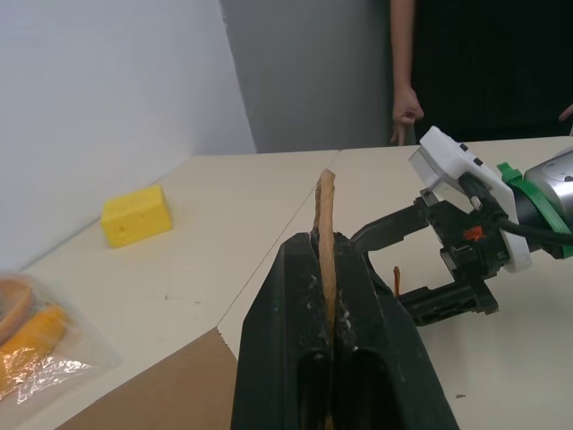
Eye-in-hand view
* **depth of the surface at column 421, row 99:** 89.2 cm
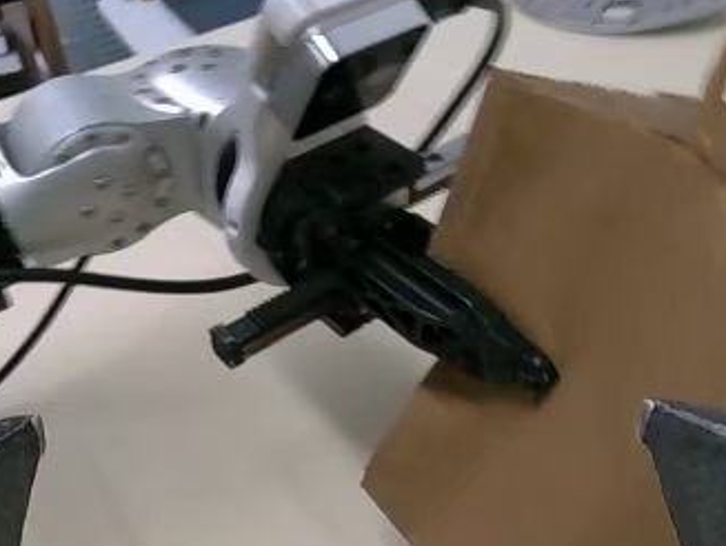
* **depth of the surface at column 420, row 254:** 28.1 cm
